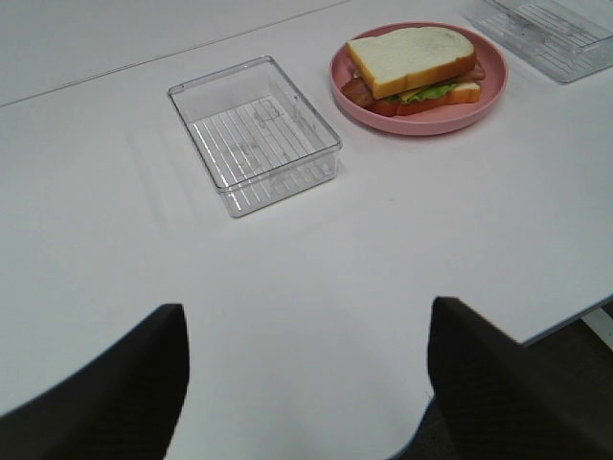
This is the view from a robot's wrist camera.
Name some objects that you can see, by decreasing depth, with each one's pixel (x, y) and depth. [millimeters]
clear plastic basket: [567, 40]; 572 mm
clear plastic basket: [260, 141]; 551 mm
pink plate: [441, 120]; 542 mm
sandwich: [405, 71]; 520 mm

